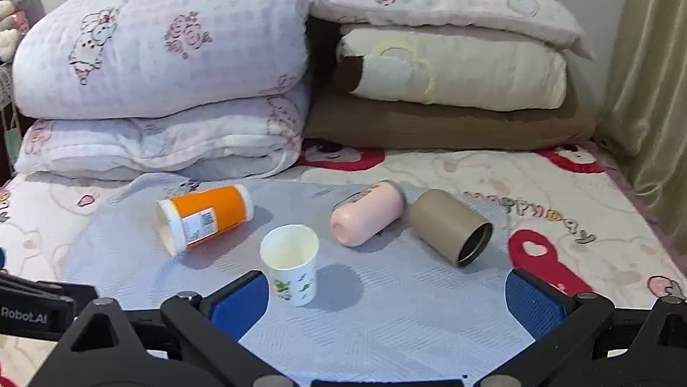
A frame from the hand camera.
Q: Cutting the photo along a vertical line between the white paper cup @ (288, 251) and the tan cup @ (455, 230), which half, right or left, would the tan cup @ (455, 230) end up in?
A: right
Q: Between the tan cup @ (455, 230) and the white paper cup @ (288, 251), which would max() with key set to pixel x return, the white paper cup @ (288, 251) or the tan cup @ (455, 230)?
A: the tan cup
